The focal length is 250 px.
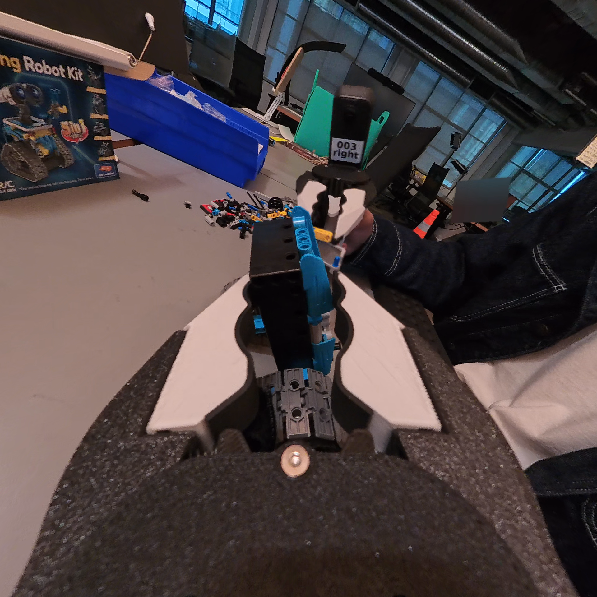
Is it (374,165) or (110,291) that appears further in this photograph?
(374,165)

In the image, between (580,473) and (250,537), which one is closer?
(250,537)

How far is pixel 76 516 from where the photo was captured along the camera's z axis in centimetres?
4.7

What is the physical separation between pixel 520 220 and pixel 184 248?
20.70 inches

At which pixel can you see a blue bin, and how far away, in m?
[187, 129], 0.466 m

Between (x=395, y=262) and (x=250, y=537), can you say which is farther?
(x=395, y=262)

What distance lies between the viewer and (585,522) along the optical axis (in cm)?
22.4

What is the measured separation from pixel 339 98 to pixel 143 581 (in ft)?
1.146

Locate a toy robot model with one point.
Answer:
(278, 310)

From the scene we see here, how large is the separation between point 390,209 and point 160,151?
187.62 inches

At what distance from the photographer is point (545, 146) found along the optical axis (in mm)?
4765

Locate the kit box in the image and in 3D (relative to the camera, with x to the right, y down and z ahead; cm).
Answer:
(55, 119), at (-25.7, -18.9, 26.5)

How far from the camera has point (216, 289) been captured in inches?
11.18

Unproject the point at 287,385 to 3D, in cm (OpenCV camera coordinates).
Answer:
(-0.6, 4.9, 14.1)

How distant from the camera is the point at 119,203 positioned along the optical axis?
1.053 ft

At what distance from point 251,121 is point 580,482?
2.666ft

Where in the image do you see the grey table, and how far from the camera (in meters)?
[97,290], 0.220 meters

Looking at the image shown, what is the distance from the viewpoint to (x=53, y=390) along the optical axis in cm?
15.7

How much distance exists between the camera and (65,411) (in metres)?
0.152

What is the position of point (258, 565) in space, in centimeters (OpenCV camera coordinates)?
(-0.6, 4.2, 3.9)

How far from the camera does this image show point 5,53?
212mm
